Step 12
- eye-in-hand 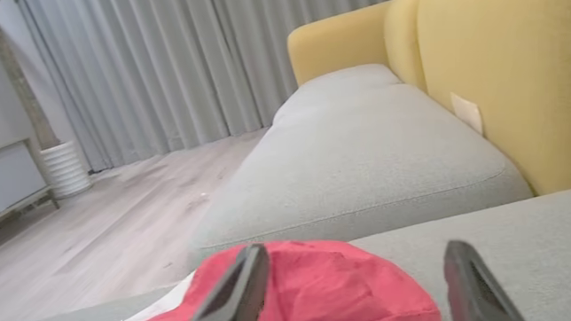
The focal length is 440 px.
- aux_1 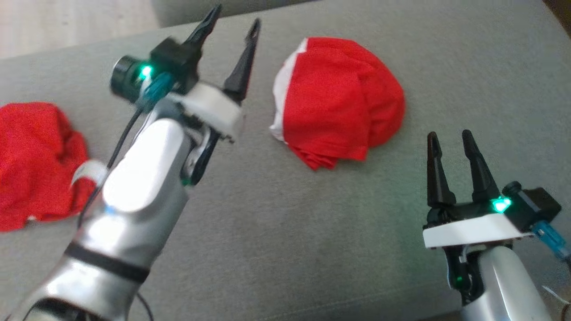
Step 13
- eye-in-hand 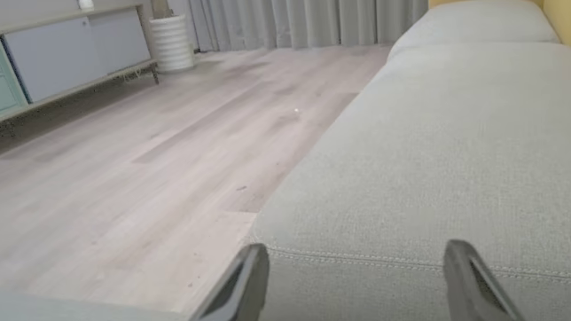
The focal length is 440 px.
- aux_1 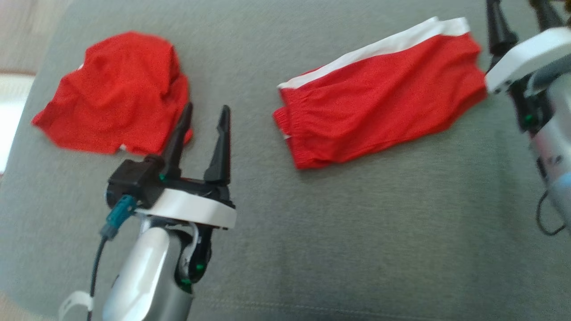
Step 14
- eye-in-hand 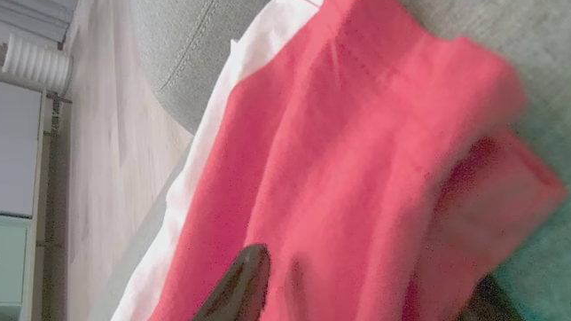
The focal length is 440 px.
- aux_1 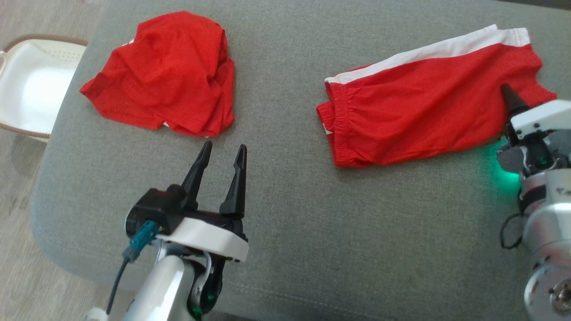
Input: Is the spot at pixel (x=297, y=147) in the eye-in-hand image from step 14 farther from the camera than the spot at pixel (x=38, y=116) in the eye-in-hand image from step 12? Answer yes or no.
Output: no
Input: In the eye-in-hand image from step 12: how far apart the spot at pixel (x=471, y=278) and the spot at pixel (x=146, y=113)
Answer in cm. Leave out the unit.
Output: 422
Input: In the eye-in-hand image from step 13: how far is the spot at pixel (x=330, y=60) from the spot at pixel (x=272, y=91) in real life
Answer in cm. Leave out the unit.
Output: 75
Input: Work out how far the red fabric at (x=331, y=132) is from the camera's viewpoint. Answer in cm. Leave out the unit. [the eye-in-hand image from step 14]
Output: 11
